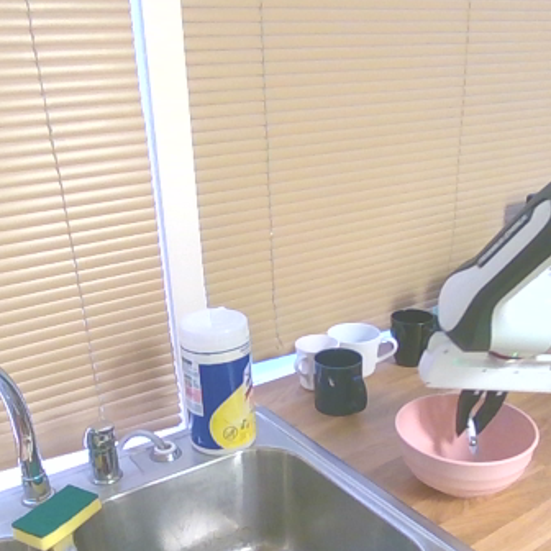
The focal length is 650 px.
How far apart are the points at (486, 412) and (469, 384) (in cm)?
6.9
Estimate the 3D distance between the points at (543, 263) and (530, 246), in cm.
2.1
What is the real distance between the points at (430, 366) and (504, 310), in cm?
20.2
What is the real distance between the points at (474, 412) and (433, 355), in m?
0.131
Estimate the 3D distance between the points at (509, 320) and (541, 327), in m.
0.037
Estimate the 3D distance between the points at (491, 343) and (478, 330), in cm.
2.7
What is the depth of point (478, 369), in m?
0.861
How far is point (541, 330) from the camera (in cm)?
68.1
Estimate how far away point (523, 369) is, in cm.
86.2
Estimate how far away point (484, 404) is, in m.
0.918
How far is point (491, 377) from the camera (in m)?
0.870
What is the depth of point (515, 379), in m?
0.872
